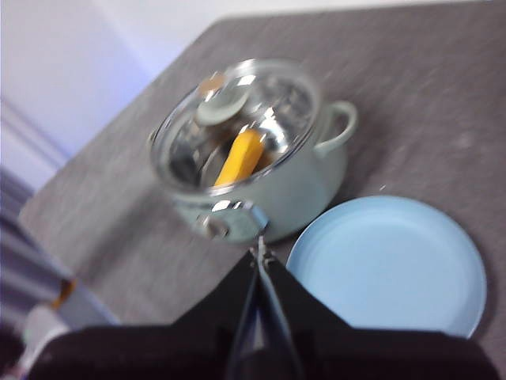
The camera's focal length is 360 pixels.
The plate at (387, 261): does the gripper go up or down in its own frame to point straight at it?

Down

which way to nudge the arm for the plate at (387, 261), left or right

Right

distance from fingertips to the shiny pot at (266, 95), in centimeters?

40.6 centimeters

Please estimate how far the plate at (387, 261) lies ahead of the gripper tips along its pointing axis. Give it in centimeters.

23.0 centimeters

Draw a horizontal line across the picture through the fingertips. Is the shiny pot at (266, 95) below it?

No

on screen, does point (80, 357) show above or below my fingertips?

Below

